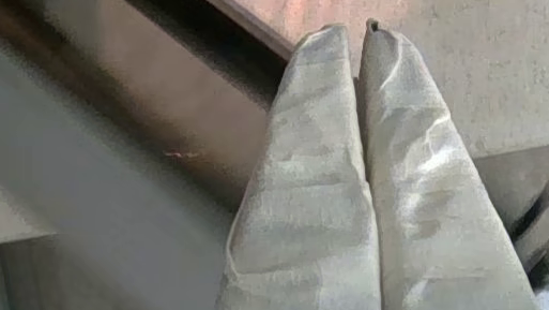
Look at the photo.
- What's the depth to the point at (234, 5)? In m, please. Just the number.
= 0.447
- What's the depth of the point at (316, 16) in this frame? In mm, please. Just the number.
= 428
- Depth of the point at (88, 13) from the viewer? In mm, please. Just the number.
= 459
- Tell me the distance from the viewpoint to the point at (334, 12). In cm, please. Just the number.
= 42.3
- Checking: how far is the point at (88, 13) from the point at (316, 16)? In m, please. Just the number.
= 0.155
